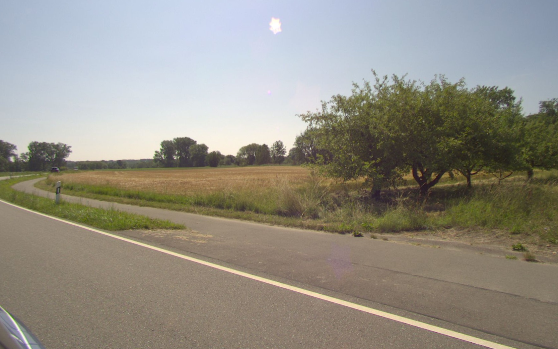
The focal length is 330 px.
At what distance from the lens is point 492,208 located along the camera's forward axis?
944cm

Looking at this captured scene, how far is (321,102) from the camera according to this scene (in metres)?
13.7

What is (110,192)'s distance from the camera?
21.5m

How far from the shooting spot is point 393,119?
13596mm

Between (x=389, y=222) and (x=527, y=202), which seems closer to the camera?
(x=389, y=222)

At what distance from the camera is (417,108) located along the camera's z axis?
535 inches

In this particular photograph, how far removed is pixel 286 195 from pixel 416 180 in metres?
9.42

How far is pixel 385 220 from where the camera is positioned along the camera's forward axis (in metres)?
8.78

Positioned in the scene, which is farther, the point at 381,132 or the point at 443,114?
the point at 443,114

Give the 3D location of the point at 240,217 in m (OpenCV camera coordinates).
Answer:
(-1.29, 1.38, 11.23)

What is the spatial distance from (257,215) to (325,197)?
2.50 m

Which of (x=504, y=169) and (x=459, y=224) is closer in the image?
(x=459, y=224)

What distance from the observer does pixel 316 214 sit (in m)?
10.4

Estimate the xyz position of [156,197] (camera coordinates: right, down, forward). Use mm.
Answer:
(-6213, 1139, 17112)

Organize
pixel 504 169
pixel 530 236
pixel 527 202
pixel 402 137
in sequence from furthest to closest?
pixel 504 169 → pixel 402 137 → pixel 527 202 → pixel 530 236

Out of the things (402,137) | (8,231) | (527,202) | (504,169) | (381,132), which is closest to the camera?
(8,231)

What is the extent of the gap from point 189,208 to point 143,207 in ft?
10.6

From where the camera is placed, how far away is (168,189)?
21301mm

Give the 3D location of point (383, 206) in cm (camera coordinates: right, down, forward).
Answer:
(408, 121, 1302)

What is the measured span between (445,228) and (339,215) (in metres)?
2.99

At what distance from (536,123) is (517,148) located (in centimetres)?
1161

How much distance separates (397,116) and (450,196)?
6.27 m

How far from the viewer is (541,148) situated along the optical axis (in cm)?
2117
